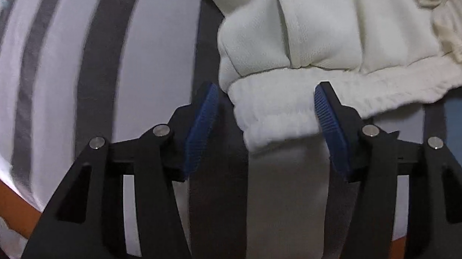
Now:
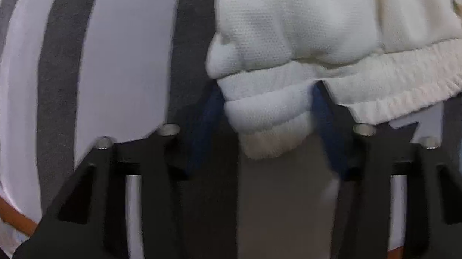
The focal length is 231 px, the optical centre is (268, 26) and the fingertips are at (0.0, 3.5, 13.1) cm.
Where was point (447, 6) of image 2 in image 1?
[426, 28]
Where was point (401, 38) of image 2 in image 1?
[381, 59]
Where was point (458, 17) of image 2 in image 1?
[435, 37]
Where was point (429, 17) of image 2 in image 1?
[409, 39]
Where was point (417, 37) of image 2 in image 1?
[397, 57]
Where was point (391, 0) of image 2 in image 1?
[371, 28]
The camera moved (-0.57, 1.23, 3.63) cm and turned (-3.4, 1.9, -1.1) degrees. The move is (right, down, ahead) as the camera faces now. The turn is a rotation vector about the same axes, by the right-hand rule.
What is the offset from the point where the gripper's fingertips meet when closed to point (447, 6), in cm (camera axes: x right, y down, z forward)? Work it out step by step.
Match in image 1: (426, 28)
Lens distortion: too large to triangulate
Estimated depth ≈ 15.5 cm
Right of the camera ≈ 15.6 cm
Down from the camera ≈ -1.7 cm
From the fingertips = (right, down, depth) - fingertips = (15.6, -1.7, 15.5) - (0.0, 3.5, 13.1) = (15.6, -5.2, 2.4) cm
Between the fingers? no
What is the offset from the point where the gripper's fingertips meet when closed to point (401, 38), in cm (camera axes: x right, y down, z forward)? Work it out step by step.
Match in image 1: (381, 59)
Lens distortion: too large to triangulate
Estimated depth ≈ 13.6 cm
Right of the camera ≈ 8.9 cm
Down from the camera ≈ 0.8 cm
From the fingertips = (right, down, depth) - fingertips = (8.9, 0.8, 13.6) - (0.0, 3.5, 13.1) = (8.9, -2.7, 0.5) cm
Between the fingers? no
